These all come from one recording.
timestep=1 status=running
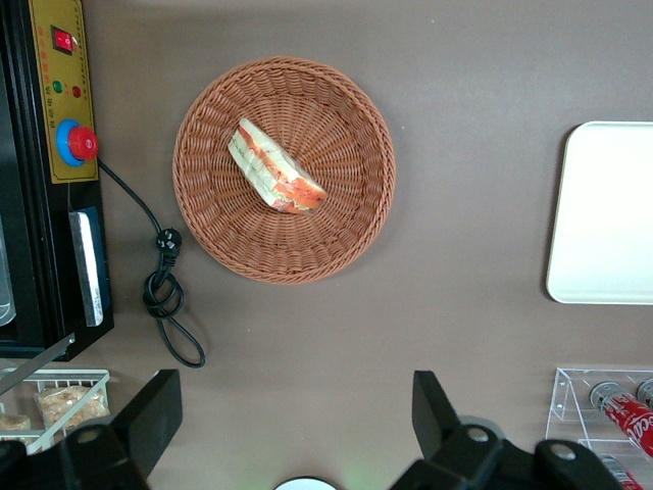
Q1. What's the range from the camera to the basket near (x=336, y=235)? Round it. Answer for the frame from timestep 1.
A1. 57 cm.

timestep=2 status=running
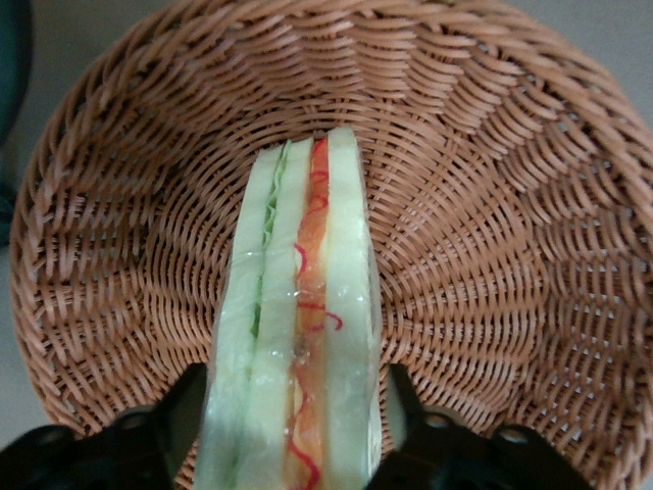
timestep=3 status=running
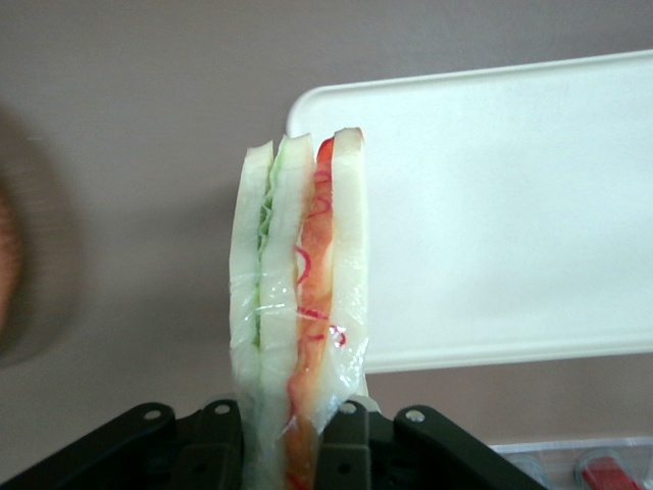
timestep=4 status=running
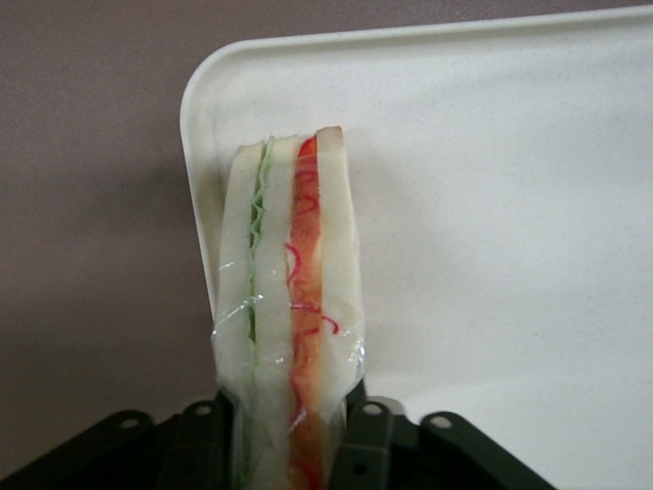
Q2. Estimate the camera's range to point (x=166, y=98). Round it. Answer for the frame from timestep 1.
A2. 56 cm.

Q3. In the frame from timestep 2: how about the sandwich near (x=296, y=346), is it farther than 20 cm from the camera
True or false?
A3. False.

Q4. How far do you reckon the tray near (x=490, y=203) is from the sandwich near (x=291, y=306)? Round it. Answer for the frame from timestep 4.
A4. 11 cm.

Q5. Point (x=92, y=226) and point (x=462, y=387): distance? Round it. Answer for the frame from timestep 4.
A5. 21 cm.

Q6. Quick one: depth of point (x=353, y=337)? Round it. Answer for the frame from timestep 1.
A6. 63 cm.

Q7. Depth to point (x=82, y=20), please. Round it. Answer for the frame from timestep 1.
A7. 52 cm.

